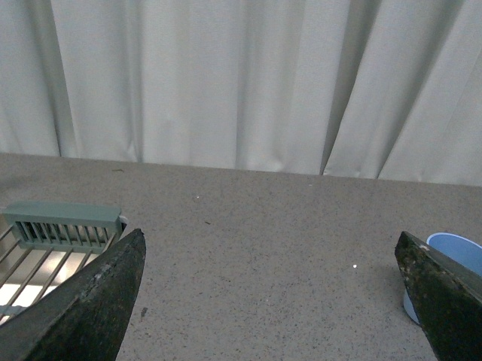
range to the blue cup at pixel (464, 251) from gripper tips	392 mm
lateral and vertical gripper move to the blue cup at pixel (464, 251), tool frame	right 273 mm / down 194 mm
